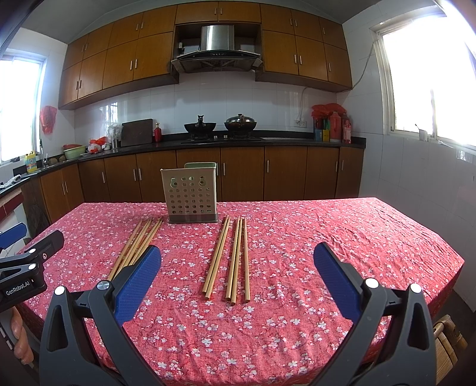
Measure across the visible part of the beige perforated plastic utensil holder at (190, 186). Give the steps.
True size ≈ 13.0 cm
Edges: (164, 193), (216, 192)
Size in pixels = √((216 − 164)² + (193 − 192)²) = 52 px
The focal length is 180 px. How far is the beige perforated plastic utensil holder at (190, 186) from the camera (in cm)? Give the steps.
Depth = focal length × true size / size in pixels = 180 × 13.0 / 52 = 45.0 cm
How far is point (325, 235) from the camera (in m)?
0.394
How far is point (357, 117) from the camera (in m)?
1.681
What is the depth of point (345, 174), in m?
1.724
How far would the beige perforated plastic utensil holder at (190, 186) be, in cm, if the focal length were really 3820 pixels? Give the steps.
Depth = focal length × true size / size in pixels = 3820 × 13.0 / 52 = 955.0 cm
